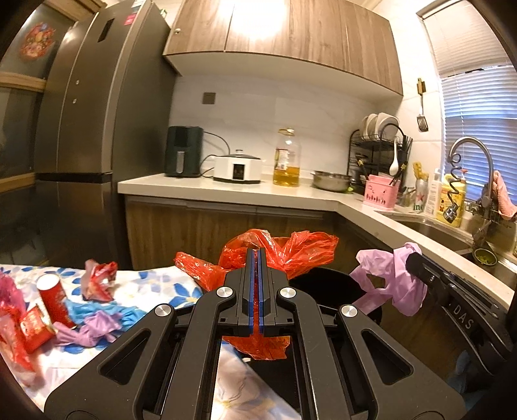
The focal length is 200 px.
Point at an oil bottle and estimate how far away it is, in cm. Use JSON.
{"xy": [286, 172], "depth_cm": 109.1}
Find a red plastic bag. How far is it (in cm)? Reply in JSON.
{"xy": [304, 251], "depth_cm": 16.6}
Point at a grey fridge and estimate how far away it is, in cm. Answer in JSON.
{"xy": [103, 120], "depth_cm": 54.7}
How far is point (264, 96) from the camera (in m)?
1.199
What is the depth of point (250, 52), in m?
0.819
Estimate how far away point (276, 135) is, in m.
1.261
